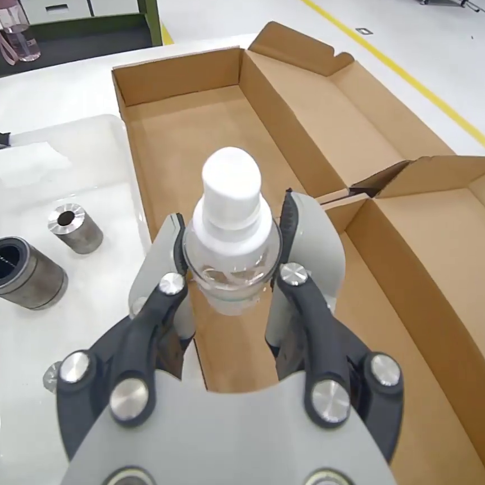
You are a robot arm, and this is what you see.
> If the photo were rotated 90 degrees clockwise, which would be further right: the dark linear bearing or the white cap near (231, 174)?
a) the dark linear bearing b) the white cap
b
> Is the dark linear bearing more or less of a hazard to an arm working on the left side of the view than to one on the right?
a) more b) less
a
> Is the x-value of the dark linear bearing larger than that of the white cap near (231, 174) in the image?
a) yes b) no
b
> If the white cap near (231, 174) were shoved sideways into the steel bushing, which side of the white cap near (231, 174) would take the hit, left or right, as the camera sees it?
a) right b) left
b
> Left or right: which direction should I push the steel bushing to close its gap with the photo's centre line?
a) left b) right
b
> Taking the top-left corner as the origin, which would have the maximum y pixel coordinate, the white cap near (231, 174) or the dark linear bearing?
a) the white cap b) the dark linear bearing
b
